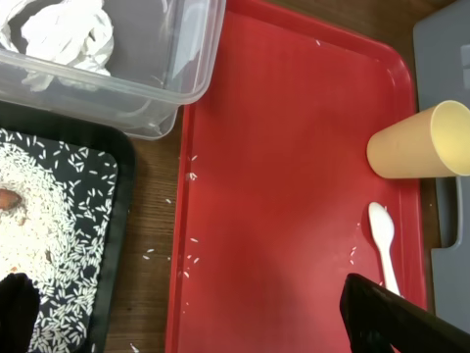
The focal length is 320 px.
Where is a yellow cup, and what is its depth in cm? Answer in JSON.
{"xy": [429, 146], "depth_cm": 29.0}
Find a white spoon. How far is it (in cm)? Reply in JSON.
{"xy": [381, 224], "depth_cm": 35.6}
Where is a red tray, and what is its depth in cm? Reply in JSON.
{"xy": [311, 84], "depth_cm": 36.3}
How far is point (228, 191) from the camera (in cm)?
30.9
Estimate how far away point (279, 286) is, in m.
0.31
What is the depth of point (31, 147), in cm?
25.9
